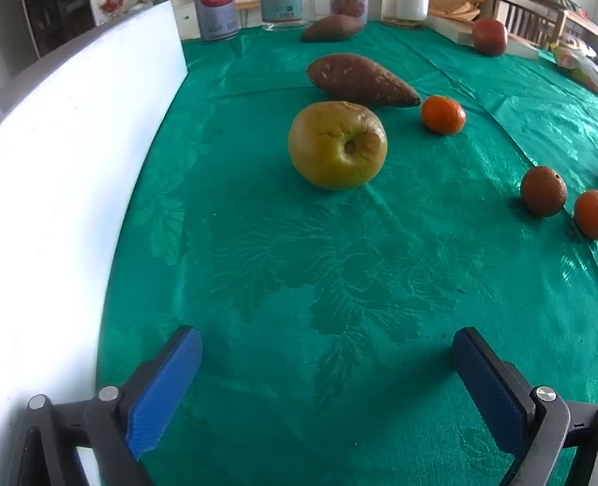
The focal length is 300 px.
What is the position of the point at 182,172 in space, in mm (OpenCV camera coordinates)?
(-77, -46, 183)

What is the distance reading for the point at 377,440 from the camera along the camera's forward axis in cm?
8.8

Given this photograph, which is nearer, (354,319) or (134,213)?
(354,319)

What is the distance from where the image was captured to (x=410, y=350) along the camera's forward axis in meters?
0.107

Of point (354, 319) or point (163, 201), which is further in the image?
point (163, 201)

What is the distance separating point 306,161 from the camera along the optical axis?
0.450 ft

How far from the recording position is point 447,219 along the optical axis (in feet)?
0.473

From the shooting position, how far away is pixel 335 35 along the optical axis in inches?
12.77

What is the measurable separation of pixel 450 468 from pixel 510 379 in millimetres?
46

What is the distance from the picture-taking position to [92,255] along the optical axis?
0.410ft

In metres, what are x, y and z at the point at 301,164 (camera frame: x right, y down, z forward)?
(0.001, -0.038, 0.140)

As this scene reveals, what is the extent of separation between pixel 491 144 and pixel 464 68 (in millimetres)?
177

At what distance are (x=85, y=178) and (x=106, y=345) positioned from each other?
8.3cm

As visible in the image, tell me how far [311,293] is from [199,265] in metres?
0.056

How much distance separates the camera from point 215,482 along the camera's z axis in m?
0.082

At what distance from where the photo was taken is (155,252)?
14.6 centimetres

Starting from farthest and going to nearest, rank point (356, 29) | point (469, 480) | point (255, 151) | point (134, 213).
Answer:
point (356, 29)
point (255, 151)
point (134, 213)
point (469, 480)
